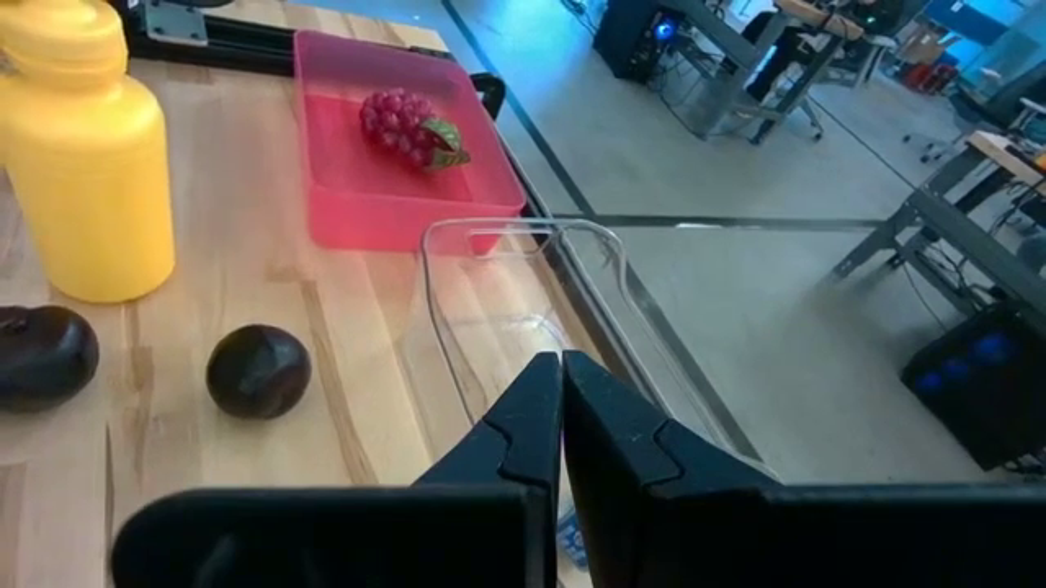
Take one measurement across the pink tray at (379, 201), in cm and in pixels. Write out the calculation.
True span ≈ 19.2 cm
Edge pixels: (302, 145), (494, 131)
Span in the image = √((494 − 302)² + (145 − 131)²) = 193 px
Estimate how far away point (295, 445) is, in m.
0.33
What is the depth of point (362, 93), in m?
0.60
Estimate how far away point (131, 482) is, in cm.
28.5
